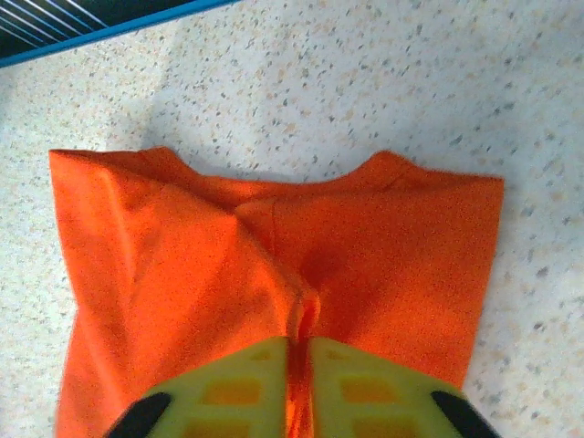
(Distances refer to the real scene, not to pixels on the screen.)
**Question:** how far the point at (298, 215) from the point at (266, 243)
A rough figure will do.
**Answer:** Somewhere around 2 cm.

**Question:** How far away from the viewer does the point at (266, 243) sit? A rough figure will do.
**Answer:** About 16 cm.

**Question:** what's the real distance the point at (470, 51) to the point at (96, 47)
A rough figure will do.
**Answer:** 27 cm or so.

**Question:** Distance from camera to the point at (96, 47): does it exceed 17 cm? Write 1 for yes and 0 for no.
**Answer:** 1

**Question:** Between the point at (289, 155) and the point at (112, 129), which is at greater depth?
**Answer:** The point at (112, 129) is further away.

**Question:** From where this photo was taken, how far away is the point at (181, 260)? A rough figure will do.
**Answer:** It's 17 cm away.

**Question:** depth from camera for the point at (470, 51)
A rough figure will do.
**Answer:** The camera is 14 cm from the point at (470, 51).

